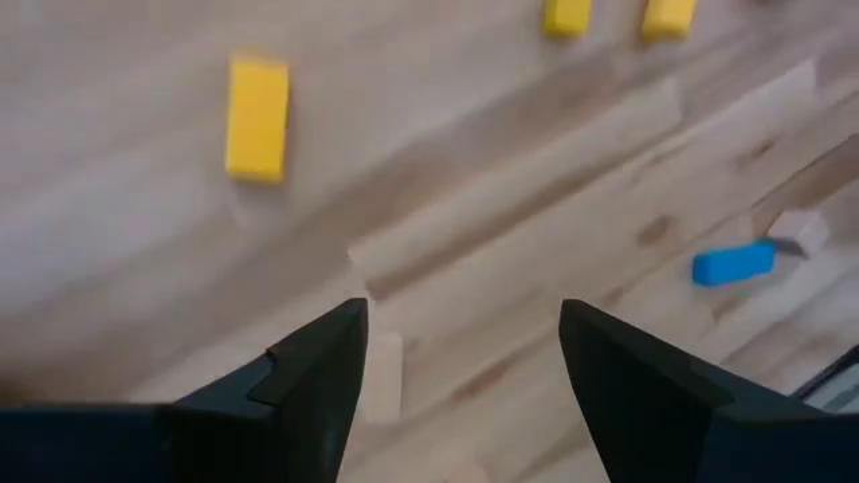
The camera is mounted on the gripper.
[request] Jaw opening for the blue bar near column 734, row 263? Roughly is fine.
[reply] 0.03 m
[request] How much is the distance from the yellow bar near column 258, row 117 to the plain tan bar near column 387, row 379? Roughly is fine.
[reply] 0.19 m
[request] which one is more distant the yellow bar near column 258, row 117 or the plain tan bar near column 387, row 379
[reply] the plain tan bar
